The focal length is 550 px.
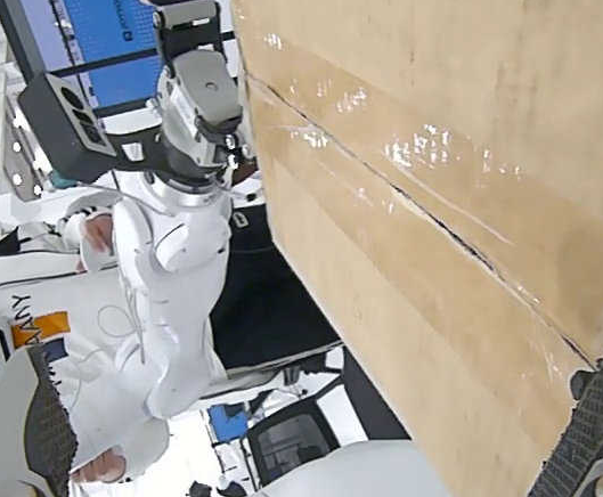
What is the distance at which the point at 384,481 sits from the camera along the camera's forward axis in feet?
1.77

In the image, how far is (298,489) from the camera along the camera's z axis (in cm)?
55.7

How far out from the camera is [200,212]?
0.50 m

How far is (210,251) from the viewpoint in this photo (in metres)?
0.56
